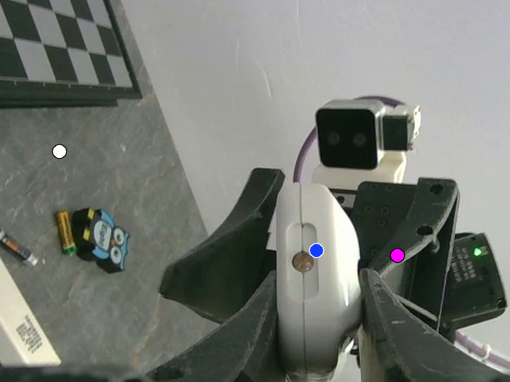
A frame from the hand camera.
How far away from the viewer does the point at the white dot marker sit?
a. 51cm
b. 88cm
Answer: a. 51cm
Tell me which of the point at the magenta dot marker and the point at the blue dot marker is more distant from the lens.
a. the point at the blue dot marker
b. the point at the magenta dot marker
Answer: b. the point at the magenta dot marker
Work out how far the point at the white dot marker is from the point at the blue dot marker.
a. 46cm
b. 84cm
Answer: a. 46cm
